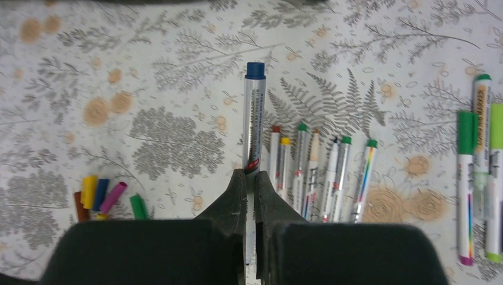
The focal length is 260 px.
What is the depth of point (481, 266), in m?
0.232
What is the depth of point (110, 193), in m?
0.322
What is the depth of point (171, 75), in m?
0.320
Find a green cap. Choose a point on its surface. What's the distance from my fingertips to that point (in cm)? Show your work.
Where the fingertips would meet: pixel (252, 177), depth ~ 14.9 cm
Green cap: pixel (467, 117), depth ~ 23.6 cm
Ahead = object depth - fingertip depth = 23.6 - 14.9 = 8.7 cm
Right of the fingertips ~ 20.0 cm
Down from the fingertips ~ -4.5 cm
Straight-line distance = sqrt(ahead**2 + right**2 + down**2) = sqrt(8.7**2 + 20.0**2 + (-4.5)**2) = 22.3 cm
